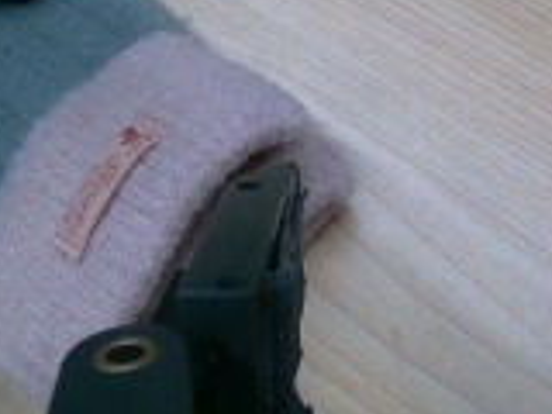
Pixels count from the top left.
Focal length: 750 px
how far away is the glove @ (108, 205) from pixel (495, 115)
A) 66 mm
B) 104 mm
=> B
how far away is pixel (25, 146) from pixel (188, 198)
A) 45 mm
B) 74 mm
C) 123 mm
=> A
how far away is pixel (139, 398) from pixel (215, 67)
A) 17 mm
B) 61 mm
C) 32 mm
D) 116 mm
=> D
